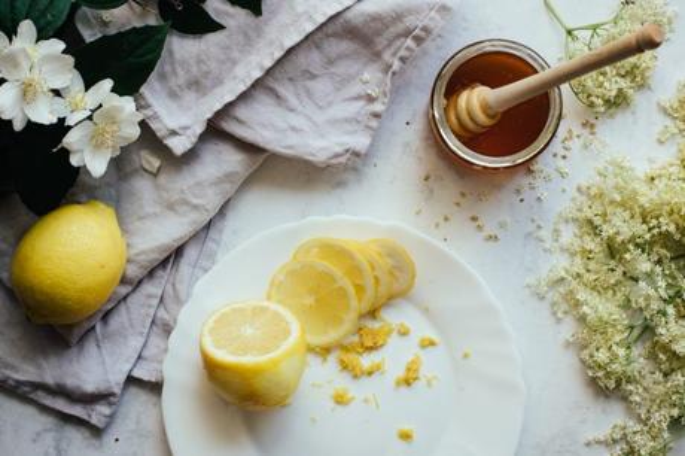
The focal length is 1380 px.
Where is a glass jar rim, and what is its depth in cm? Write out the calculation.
Location: (441, 106)
Opposite edges: (465, 46), (517, 164)
Size in pixels = √((517 - 465)² + (164 - 46)²) = 129 px
Real size ≈ 7.9 cm
Depth = focal length × real size / size in pixels = 1380 × 7.9 / 129 = 84.5 cm
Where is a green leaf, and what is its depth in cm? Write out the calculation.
Location: (122, 57)
Opposite edges: (79, 72), (166, 39)
Size in pixels = √((166 - 79)² + (72 - 39)²) = 93 px
Real size ≈ 5.4 cm
Depth = focal length × real size / size in pixels = 1380 × 5.4 / 93 = 80.1 cm
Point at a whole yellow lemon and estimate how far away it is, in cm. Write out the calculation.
Location: (69, 263)
Opposite edges: (30, 318), (110, 207)
Size in pixels = √((110 - 30)² + (318 - 207)²) = 137 px
Real size ≈ 8.0 cm
Depth = focal length × real size / size in pixels = 1380 × 8.0 / 137 = 80.6 cm
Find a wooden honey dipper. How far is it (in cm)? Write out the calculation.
Location: (501, 99)
Opposite edges: (447, 121), (663, 32)
Size in pixels = √((663 - 447)² + (121 - 32)²) = 234 px
Real size ≈ 13.9 cm
Depth = focal length × real size / size in pixels = 1380 × 13.9 / 234 = 82.0 cm
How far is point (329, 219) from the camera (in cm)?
86.0
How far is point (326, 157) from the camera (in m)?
0.862
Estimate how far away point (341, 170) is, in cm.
88.5
